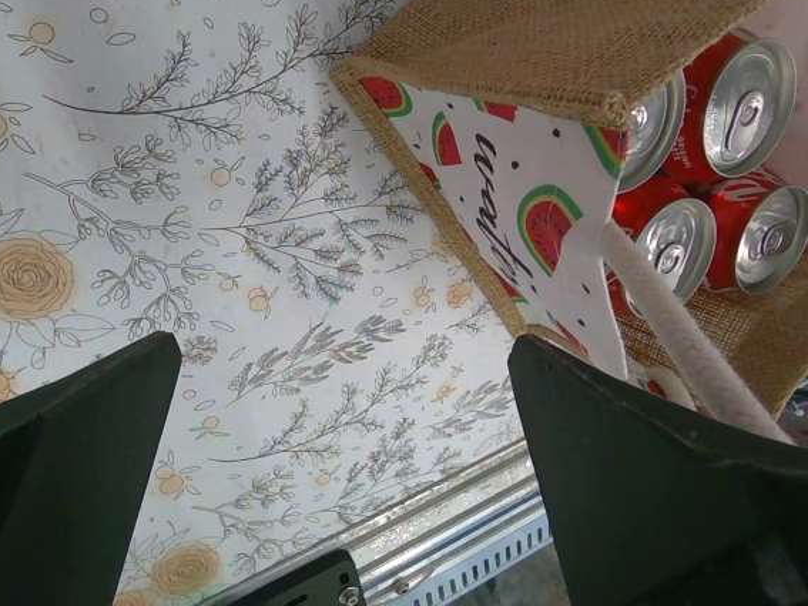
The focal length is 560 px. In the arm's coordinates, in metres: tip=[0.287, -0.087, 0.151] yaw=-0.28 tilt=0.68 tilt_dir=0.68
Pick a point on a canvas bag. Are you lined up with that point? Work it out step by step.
Canvas bag: at (562, 22)
Going straight down, the gripper lands at: (223, 222)
Gap right in the image ≈ 0.106 m
Gap up in the image ≈ 0.087 m
Image right, in the arm's axes = (cos(yaw), sin(yaw)) = (cos(-0.28), sin(-0.28)) = (0.961, -0.276)
Image up, in the arm's axes = (-sin(yaw), cos(yaw)) = (0.276, 0.961)
Move = gap right × image right + gap up × image up = 0.106 × (0.961, -0.276) + 0.087 × (0.276, 0.961) = (0.126, 0.054) m
Target = tip + move = (0.287, -0.087) + (0.126, 0.054) = (0.413, -0.033) m
Length of the move = √(0.126² + 0.054²) = 0.137 m
Lined up (within 0.02 m)? 0.137 ≥ 0.02, so no
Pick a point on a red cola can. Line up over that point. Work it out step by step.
Red cola can: at (740, 81)
Going straight down, the gripper lands at: (223, 222)
Gap right in the image ≈ 0.177 m
Gap up in the image ≈ 0.067 m
Image right, in the arm's axes = (cos(yaw), sin(yaw)) = (cos(-0.28), sin(-0.28)) = (0.961, -0.276)
Image up, in the arm's axes = (-sin(yaw), cos(yaw)) = (0.276, 0.961)
Move = gap right × image right + gap up × image up = 0.177 × (0.961, -0.276) + 0.067 × (0.276, 0.961) = (0.189, 0.016) m
Target = tip + move = (0.287, -0.087) + (0.189, 0.016) = (0.476, -0.071) m
Length of the move = √(0.189² + 0.016²) = 0.190 m
Lined up to begin with (within 0.02 m)? 0.190 ≥ 0.02, so no
